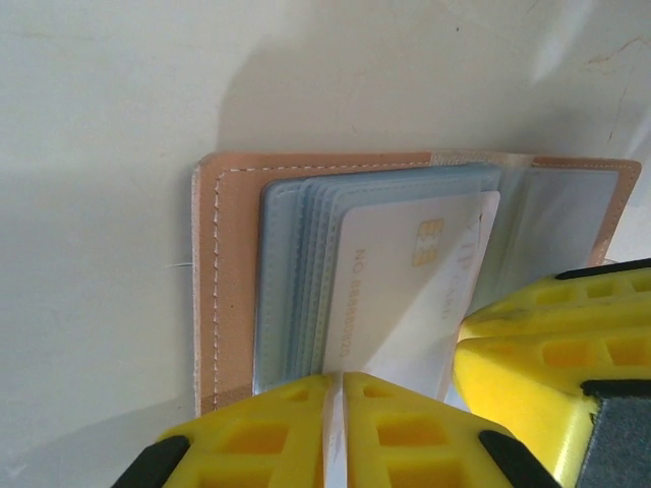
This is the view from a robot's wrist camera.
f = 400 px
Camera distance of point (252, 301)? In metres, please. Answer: 0.081 metres.
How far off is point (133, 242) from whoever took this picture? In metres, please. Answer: 0.068 metres.
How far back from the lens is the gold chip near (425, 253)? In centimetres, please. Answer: 9.5 centimetres.
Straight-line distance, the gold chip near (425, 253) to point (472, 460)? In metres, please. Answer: 0.048 metres.
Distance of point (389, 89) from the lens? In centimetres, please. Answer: 8.7 centimetres.
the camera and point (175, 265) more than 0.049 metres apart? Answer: Yes.
